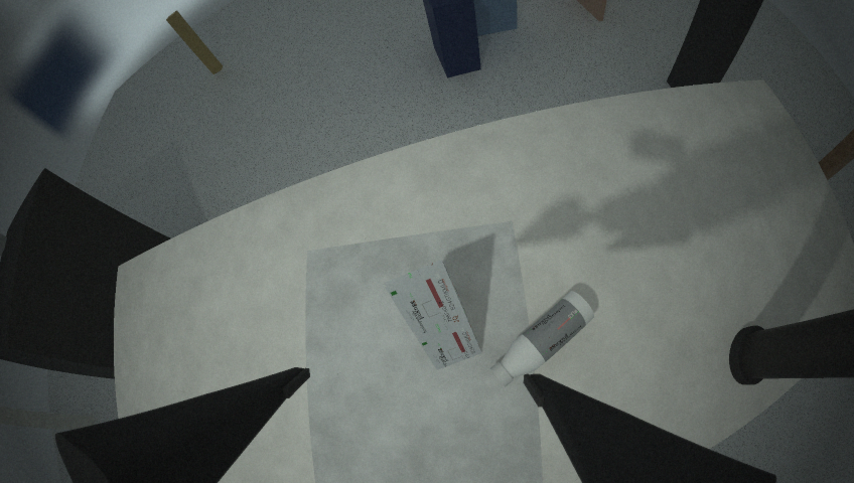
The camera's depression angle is 67°.
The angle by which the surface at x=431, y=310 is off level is 55°.
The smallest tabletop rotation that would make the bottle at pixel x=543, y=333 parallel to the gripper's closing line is 38°.
